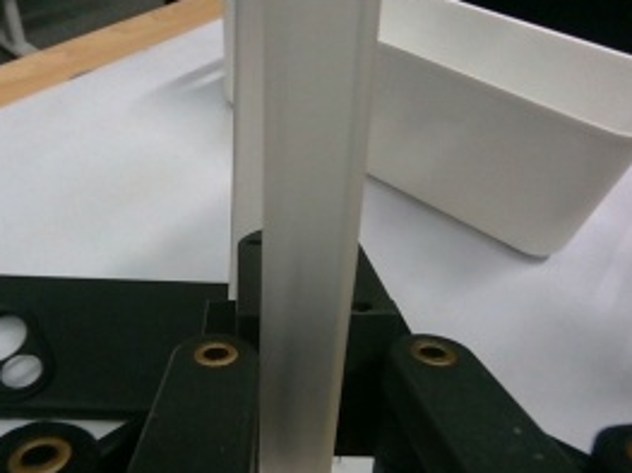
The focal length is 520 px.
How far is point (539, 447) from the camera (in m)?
0.057
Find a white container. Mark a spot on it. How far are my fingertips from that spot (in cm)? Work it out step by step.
Where the fingertips would meet: pixel (289, 290), depth: about 11.4 cm
White container: pixel (520, 111), depth: about 26.5 cm
Ahead = object depth - fingertip depth = 26.5 - 11.4 = 15.1 cm
Right of the fingertips: about 13.1 cm
Down from the fingertips: about -8.1 cm
Distance = sqrt(ahead^2 + right^2 + down^2) = sqrt(15.1^2 + 13.1^2 + (-8.1)^2) = 21.6 cm
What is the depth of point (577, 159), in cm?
26.1
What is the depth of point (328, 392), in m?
0.077
